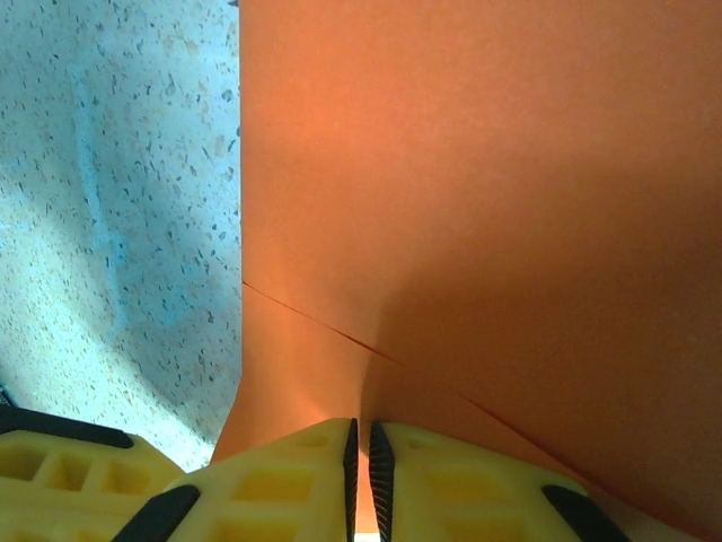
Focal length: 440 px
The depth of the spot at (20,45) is 15cm.
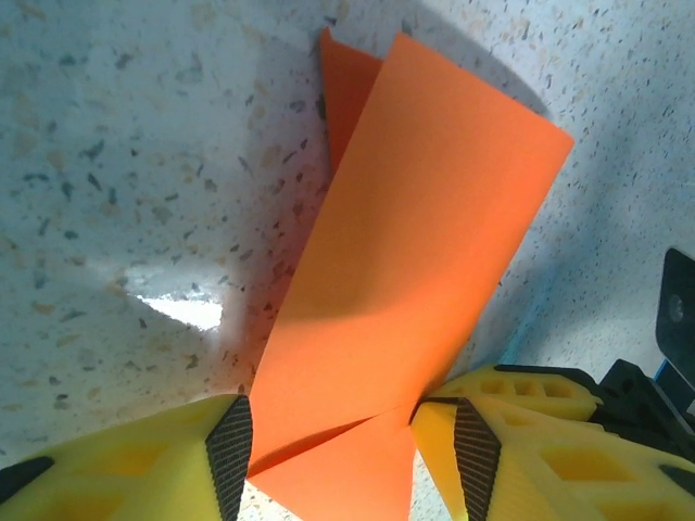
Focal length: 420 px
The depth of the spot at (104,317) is 8cm.
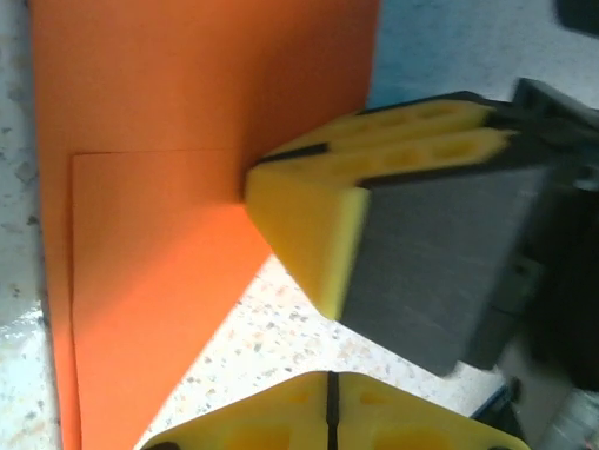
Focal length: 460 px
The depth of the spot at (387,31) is 15cm.
